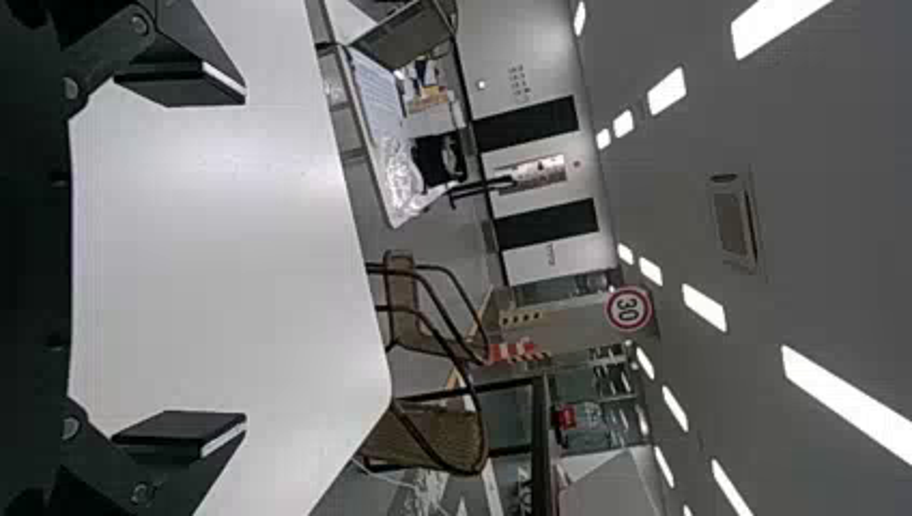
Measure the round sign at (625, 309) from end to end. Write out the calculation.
Physical size ≈ 45.2 cm
Opposite edges: (607, 316), (650, 302)
Size in pixels = √((650 - 607)² + (316 - 302)²) = 45 px
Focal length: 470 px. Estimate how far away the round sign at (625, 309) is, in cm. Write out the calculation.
Depth = focal length × physical size / size in pixels = 470 × 45.2 / 45 = 472.1 cm
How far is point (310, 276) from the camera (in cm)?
53.5
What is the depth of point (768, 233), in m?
3.436
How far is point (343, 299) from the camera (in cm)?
59.4
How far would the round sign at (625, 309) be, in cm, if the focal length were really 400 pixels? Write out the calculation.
Depth = focal length × physical size / size in pixels = 400 × 45.2 / 45 = 401.8 cm
